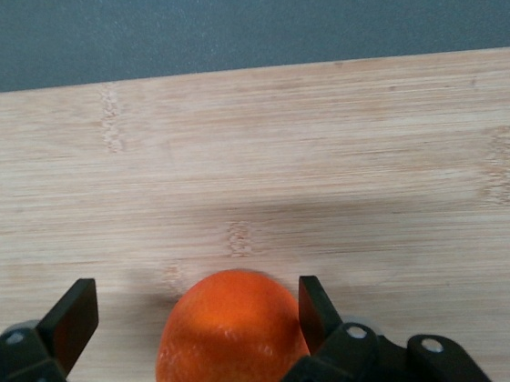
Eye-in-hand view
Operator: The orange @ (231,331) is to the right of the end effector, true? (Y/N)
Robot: Y
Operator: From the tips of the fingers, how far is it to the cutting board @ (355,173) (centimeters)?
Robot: approximately 9.5 centimeters
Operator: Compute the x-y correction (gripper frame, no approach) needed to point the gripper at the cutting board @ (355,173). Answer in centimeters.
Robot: 7.4 centimeters to the right, 5.9 centimeters up
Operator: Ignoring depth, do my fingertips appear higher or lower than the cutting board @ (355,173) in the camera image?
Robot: lower
